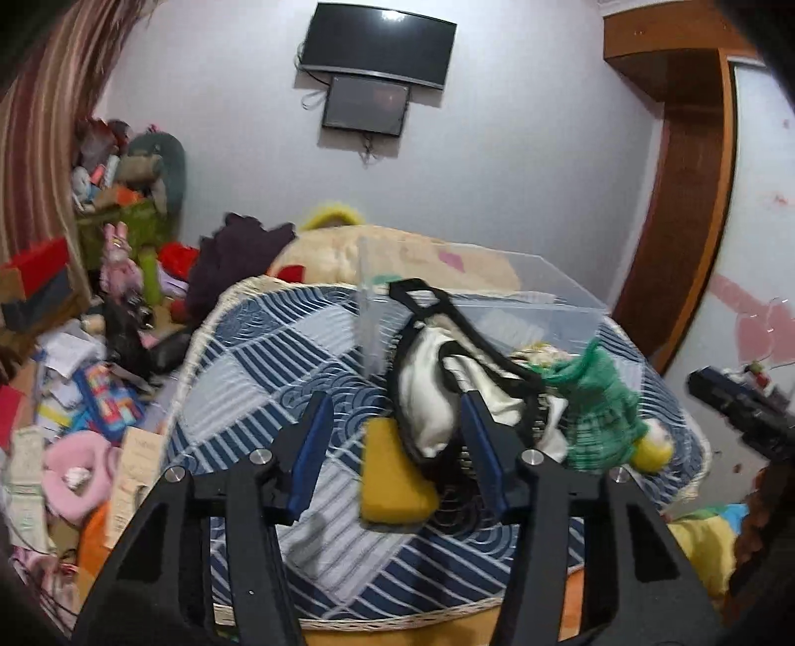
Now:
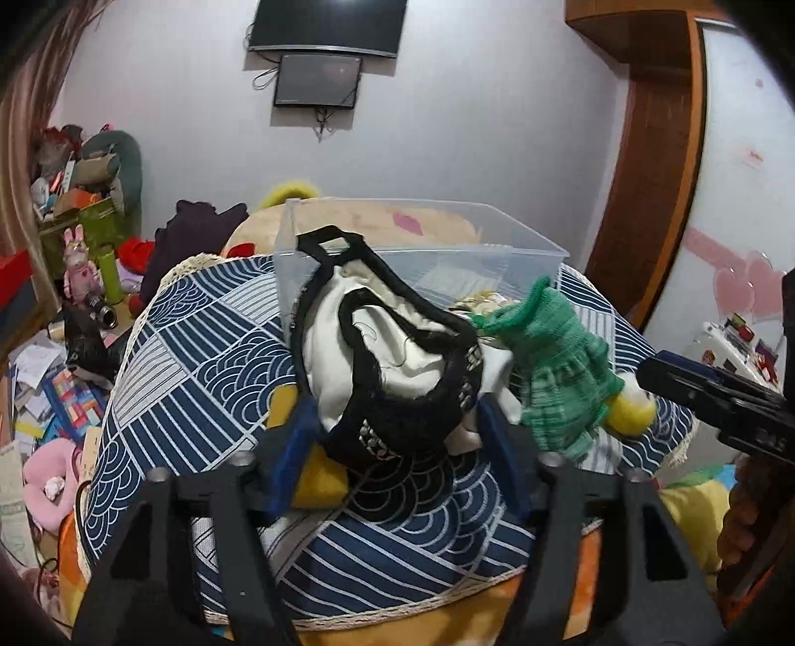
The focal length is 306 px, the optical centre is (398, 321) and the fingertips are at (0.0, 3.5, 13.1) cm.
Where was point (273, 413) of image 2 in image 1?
[367, 442]
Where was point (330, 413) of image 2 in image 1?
[430, 444]
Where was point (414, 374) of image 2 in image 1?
[498, 413]
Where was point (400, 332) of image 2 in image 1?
[488, 379]
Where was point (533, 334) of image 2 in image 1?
[584, 387]
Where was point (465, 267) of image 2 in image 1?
[516, 315]
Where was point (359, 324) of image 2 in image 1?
[455, 371]
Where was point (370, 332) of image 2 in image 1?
[465, 378]
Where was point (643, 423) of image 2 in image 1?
[661, 462]
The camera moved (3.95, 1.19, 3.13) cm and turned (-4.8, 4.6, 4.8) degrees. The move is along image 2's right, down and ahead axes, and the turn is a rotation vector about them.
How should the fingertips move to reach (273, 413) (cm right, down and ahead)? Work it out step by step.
Same point in image 1: (367, 442)
Lens distortion: too large to triangulate
Depth by eye ≈ 14.3 cm
Right of the camera ≈ -6.4 cm
Down from the camera ≈ 4.7 cm
Offset = (right, down, depth) - fingertips = (-6.4, 4.7, 14.3) - (0.0, 3.5, 13.1) = (-6.4, 1.2, 1.2) cm
Between the fingers? no
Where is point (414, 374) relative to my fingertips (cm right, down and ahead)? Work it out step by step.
Same point in image 1: (498, 413)
Lens distortion: too large to triangulate
Depth by eye ≈ 12.9 cm
Right of the camera = (x - centre x) · depth / focal length = (414 - 398) · 12.9 / 306 = 0.7 cm
Down from the camera = (y - centre y) · depth / focal length = (374 - 321) · 12.9 / 306 = 2.2 cm
Offset = (right, down, depth) - fingertips = (0.7, 2.2, 12.9) - (0.0, 3.5, 13.1) = (0.7, -1.3, -0.2) cm
Between the fingers? maybe
